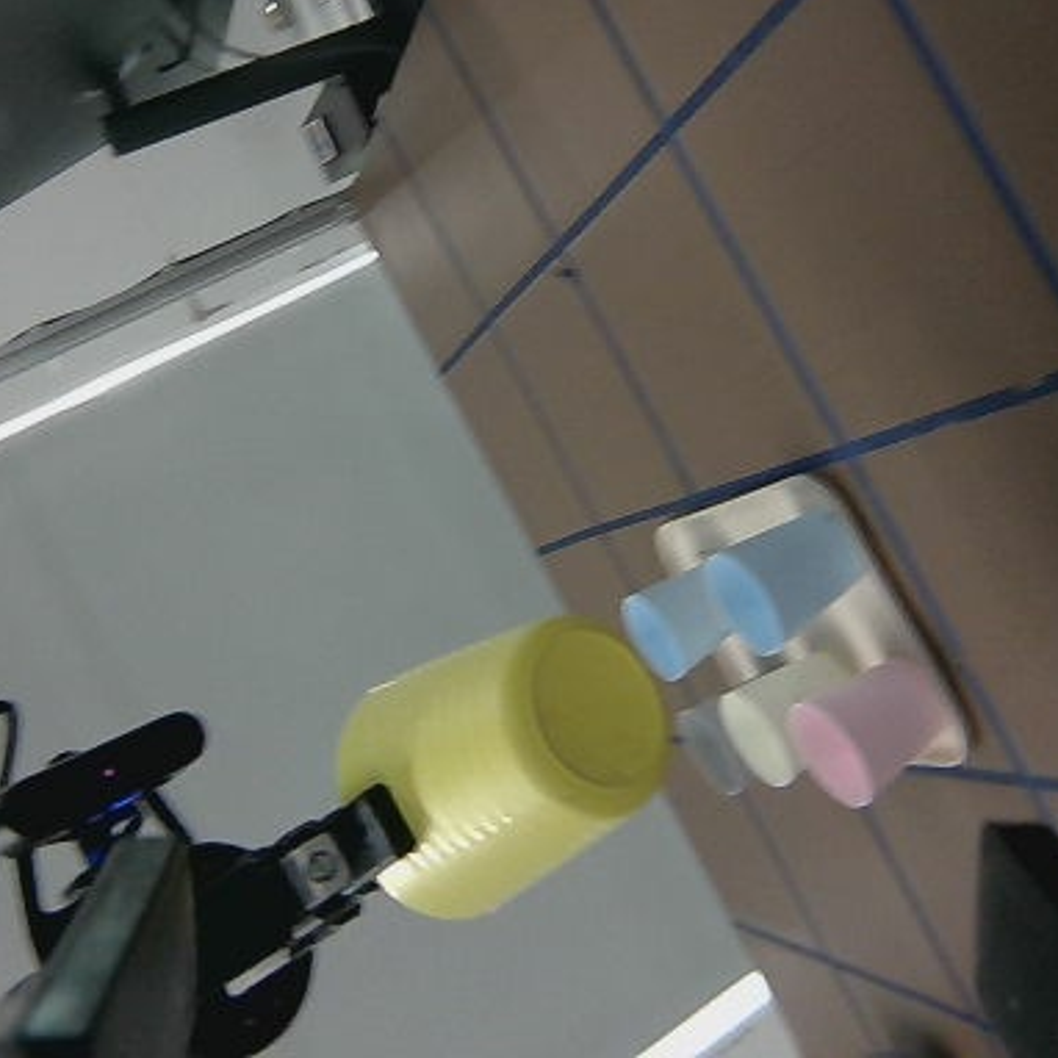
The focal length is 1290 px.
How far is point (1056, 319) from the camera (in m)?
0.620
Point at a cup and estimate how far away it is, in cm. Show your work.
Pixel: (865, 727)
Edge pixels: (806, 766), (947, 696)
Size in pixels = sqrt((947 - 806)**2 + (766 - 696)**2) = 157 px
True size ~ 10.5 cm
Depth = focal length * true size / size in pixels = 1290 * 10.5 / 157 = 86.3 cm
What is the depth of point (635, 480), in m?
1.161
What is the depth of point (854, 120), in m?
0.682
